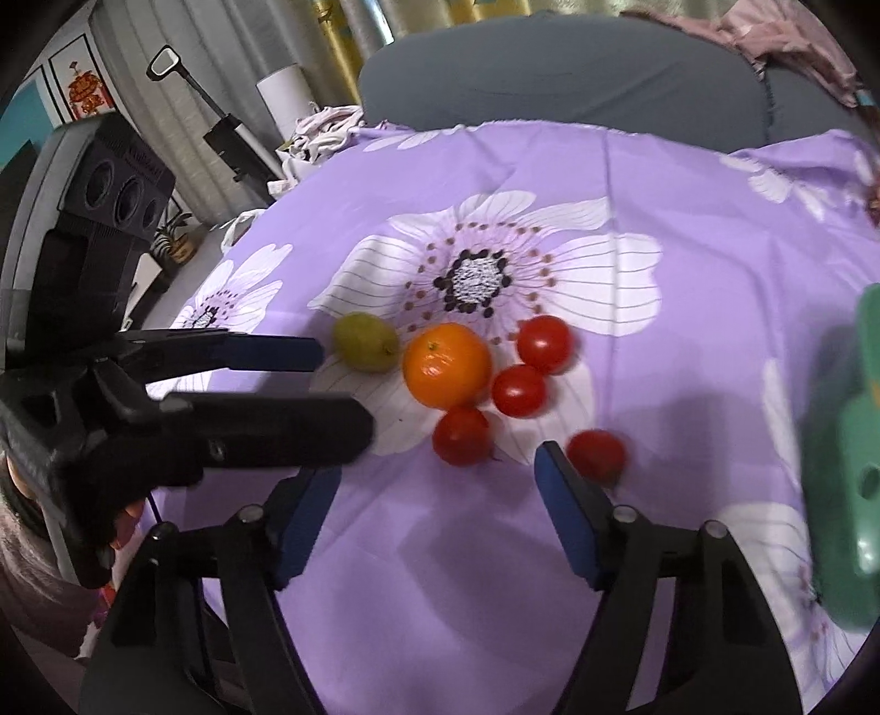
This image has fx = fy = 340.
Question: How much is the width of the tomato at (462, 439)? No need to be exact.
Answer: 3 cm

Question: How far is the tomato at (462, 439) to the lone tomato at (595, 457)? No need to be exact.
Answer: 6 cm

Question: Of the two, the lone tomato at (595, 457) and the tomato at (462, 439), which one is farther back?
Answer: the tomato

